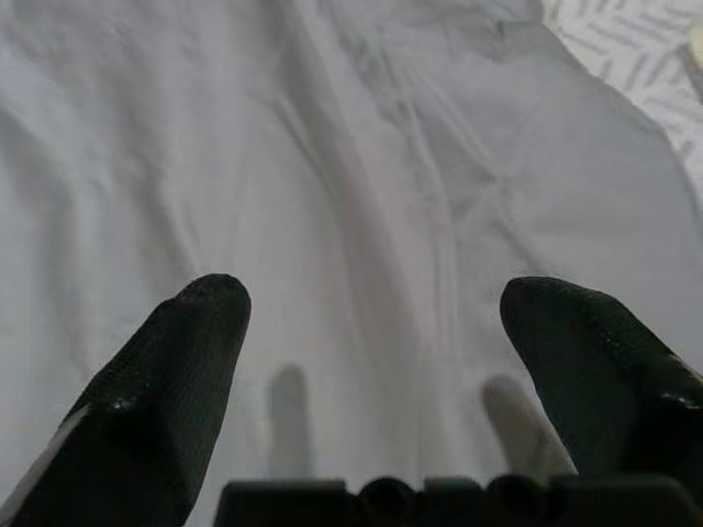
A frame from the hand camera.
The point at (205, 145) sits 25.6 cm from the camera.
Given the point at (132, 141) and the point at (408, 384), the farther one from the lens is the point at (132, 141).
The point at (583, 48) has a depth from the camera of 23.8 cm.
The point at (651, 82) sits 22.4 cm from the camera.
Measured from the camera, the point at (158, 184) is 25.0 cm away.
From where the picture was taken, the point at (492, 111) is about 21.9 cm away.
